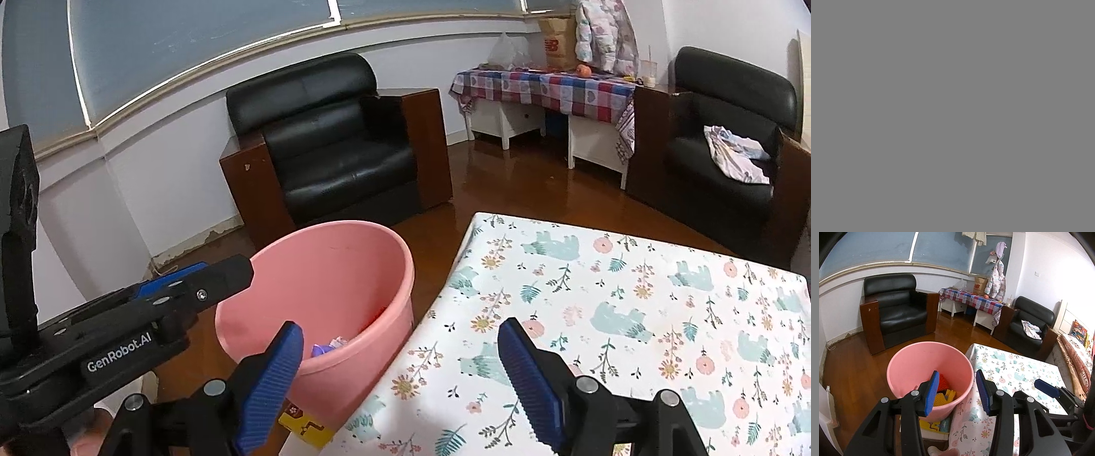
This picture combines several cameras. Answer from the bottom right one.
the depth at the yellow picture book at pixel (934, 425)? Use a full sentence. From the viewpoint of this photo, the yellow picture book at pixel (934, 425) is 31.2 cm away.
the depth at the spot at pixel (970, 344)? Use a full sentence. From the viewpoint of this photo, the spot at pixel (970, 344) is 135.4 cm away.
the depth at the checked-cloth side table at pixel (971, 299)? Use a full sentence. From the viewpoint of this photo, the checked-cloth side table at pixel (971, 299) is 163.0 cm away.
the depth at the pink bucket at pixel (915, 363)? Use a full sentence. From the viewpoint of this photo, the pink bucket at pixel (915, 363) is 33.4 cm away.
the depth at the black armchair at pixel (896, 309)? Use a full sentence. From the viewpoint of this photo, the black armchair at pixel (896, 309) is 103.8 cm away.
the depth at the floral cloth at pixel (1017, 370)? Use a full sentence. From the viewpoint of this photo, the floral cloth at pixel (1017, 370) is 35.5 cm away.
